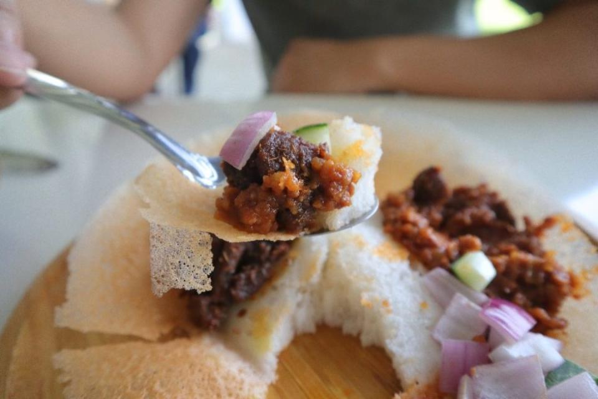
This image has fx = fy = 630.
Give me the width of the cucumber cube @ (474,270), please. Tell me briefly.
Measured across, the cucumber cube @ (474,270) comes to 1.4 cm.
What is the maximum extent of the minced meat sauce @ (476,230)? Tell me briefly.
At full length, the minced meat sauce @ (476,230) measures close to 8.5 cm.
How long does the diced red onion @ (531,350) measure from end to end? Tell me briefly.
Tip to tip, the diced red onion @ (531,350) measures about 2.6 cm.
